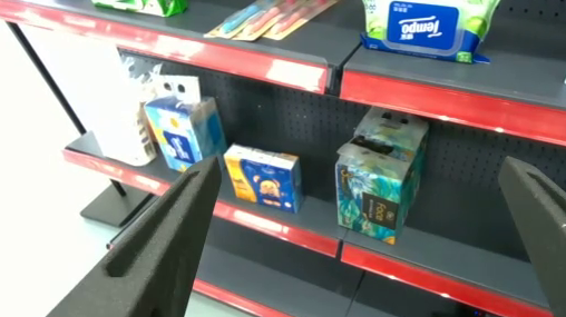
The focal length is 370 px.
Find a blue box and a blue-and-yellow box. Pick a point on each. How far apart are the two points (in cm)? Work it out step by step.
Blue box: pixel (183, 127), depth ≈ 77.3 cm
Blue-and-yellow box: pixel (264, 178), depth ≈ 75.4 cm
Difference across the image ≈ 20.8 cm
Depth difference = 77.3 − 75.4 = 1.9 cm
Total distance = √(difference across the image² + depth difference²) = √(20.8² + 1.9²) = 20.9 cm
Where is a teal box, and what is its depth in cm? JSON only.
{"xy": [381, 185], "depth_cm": 65.3}
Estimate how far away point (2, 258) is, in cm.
117.8
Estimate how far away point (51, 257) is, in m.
1.185
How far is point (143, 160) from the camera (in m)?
0.885
